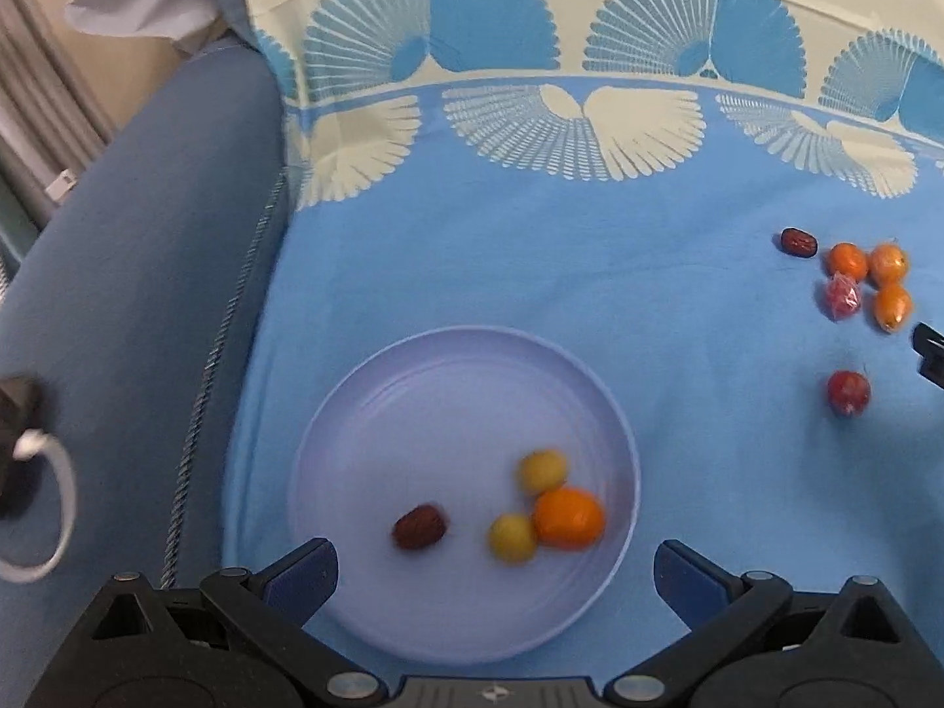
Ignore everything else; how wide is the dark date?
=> The estimated width of the dark date is 2.3 centimetres.
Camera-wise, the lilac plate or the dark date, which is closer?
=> Of the lilac plate and the dark date, the one in front from the camera's view is the dark date.
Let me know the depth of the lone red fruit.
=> The camera is separated from the lone red fruit by 26.3 centimetres.
